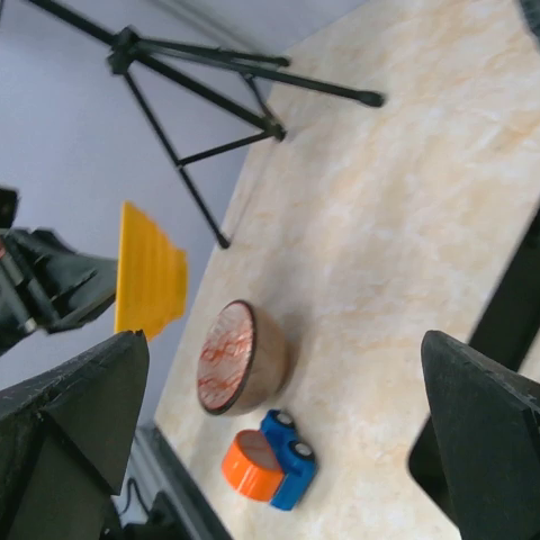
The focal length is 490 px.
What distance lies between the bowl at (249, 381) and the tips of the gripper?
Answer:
35.1 centimeters
